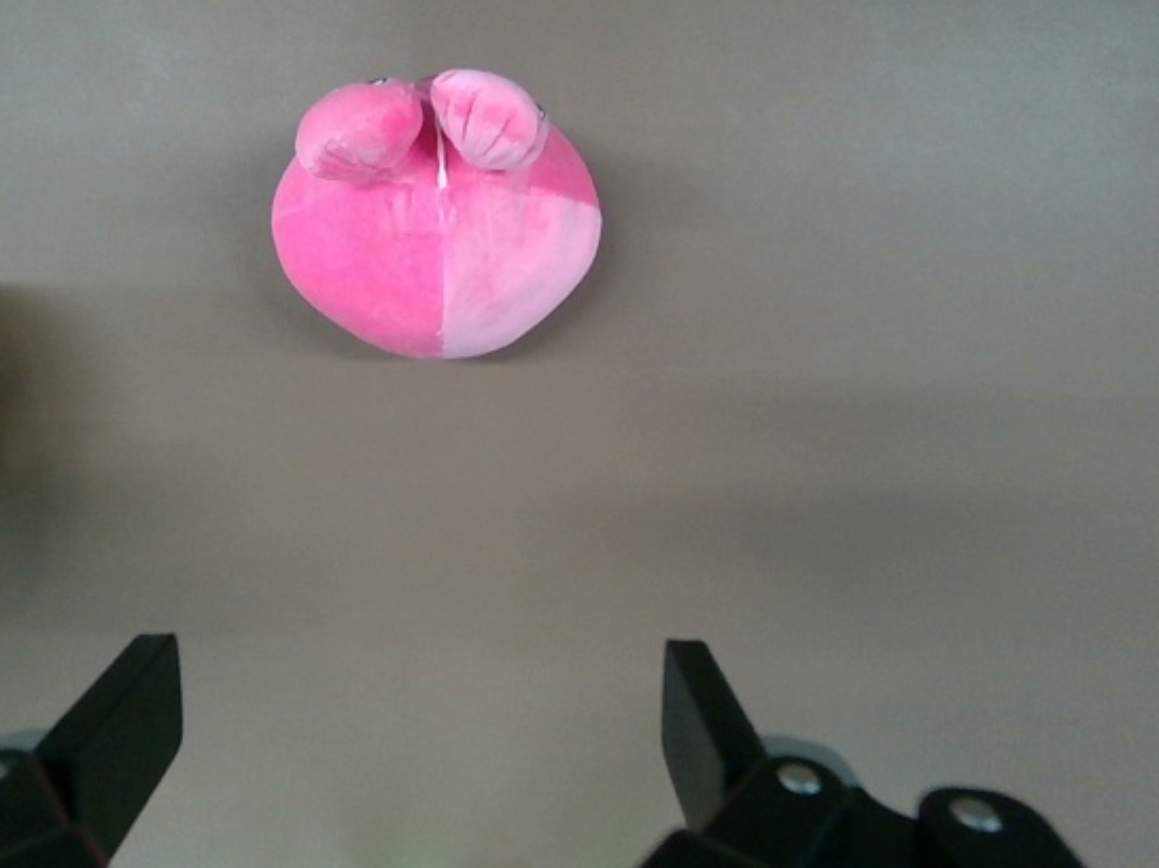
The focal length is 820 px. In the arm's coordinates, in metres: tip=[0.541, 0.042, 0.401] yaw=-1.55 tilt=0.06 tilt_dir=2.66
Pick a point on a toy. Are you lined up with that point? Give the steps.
Toy: pixel (438, 242)
Going straight down, the gripper lands at: (480, 350)
Gap right in the picture ≈ -0.016 m
Gap up in the picture ≈ 0.075 m
Picture right, in the arm's axes = (cos(yaw), sin(yaw)) = (cos(-1.55), sin(-1.55)) = (0.021, -1.000)
Picture up, in the arm's axes = (-sin(yaw), cos(yaw)) = (1.000, 0.021)
Move = gap right × picture right + gap up × picture up = -0.016 × (0.021, -1.000) + 0.075 × (1.000, 0.021) = (0.075, 0.018) m
Goal = tip + move = (0.541, 0.042) + (0.075, 0.018) = (0.616, 0.060) m
Length of the move = √(0.075² + 0.018²) = 0.077 m
Lined up (within 0.02 m)? 0.077 ≥ 0.02, so no
